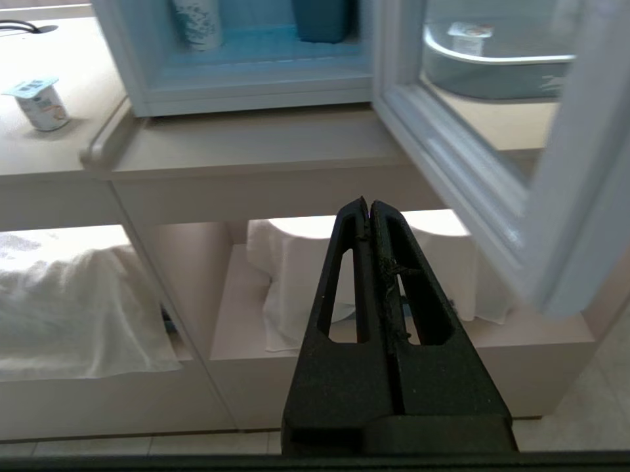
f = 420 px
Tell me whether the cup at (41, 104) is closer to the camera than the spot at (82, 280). yes
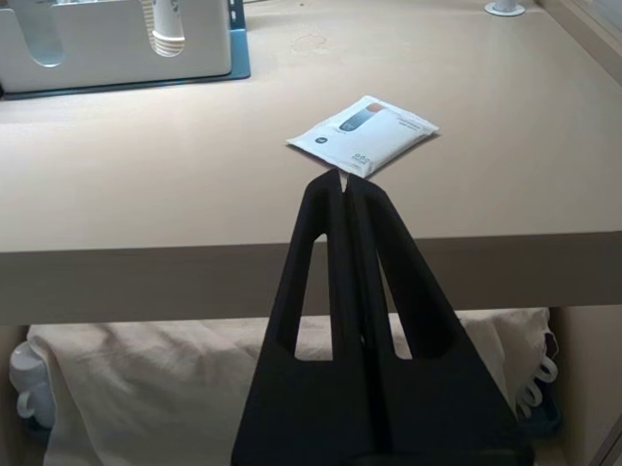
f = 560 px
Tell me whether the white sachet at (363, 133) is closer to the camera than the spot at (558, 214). no
